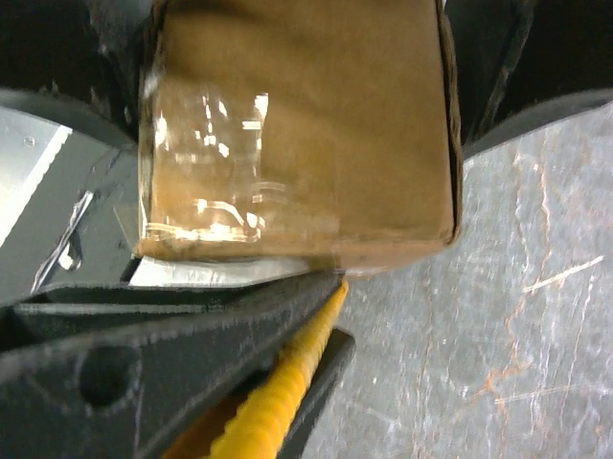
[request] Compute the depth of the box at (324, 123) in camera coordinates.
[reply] ~3.1 in
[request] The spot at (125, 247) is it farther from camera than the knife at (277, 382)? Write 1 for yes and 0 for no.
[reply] 1
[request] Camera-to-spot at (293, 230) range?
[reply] ~3.2 in
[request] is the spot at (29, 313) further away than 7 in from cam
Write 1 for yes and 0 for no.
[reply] 0
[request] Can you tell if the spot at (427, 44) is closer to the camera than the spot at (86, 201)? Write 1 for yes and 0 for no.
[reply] 1
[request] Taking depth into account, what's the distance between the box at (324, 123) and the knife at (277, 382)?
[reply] ~2.1 in
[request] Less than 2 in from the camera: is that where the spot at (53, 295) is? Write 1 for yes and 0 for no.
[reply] 0
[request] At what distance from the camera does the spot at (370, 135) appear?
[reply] ~3.1 in
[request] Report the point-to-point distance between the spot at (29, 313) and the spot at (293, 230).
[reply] ~2.2 in
